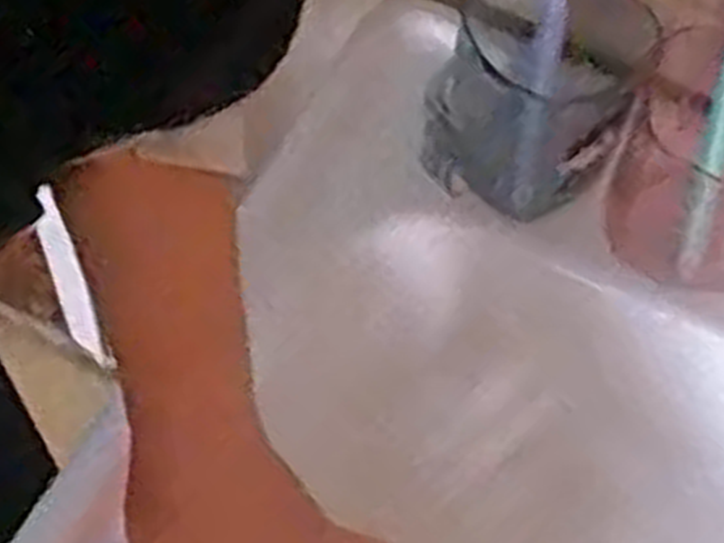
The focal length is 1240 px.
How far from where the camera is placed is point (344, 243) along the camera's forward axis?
58.5 centimetres

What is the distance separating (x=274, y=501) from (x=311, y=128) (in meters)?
0.19

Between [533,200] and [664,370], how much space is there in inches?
3.88

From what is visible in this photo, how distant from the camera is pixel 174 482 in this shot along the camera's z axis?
43.4 cm

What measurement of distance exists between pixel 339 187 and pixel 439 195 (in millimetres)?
48

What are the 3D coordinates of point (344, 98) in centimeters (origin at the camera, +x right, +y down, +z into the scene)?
(-0.8, -8.1, 57.2)

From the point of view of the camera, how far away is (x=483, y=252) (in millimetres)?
589

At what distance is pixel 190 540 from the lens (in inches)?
17.21

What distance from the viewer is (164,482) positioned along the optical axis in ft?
1.43

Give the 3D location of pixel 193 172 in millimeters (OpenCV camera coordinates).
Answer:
(-55, -33, 405)

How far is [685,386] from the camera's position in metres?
0.58

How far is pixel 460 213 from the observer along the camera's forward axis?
588 mm

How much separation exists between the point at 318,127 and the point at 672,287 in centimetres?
18.0

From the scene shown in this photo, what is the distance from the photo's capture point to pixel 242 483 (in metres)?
0.44

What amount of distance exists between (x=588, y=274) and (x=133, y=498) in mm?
250

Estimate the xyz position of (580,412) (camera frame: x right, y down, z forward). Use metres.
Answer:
(0.102, 0.065, 0.587)

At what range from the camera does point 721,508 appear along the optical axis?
567mm

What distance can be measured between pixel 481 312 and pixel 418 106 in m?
0.10
